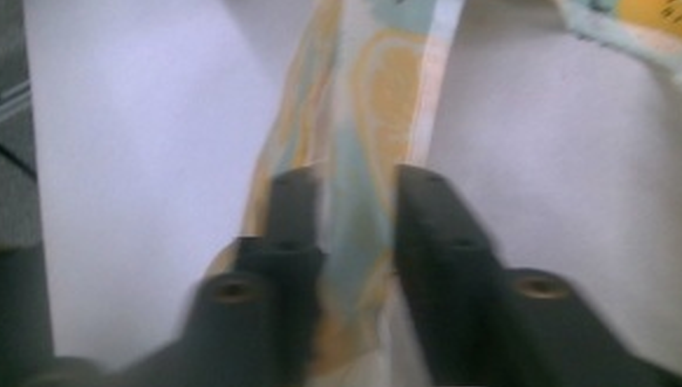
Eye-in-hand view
Estimate how far from the lens the bag strap at (376,94) is.
Answer: 0.126 meters
what depth is point (408,153) at
Answer: 0.118 meters
Which object has the greater depth, point (458,137) or point (139,92)?
Answer: Point (139,92)
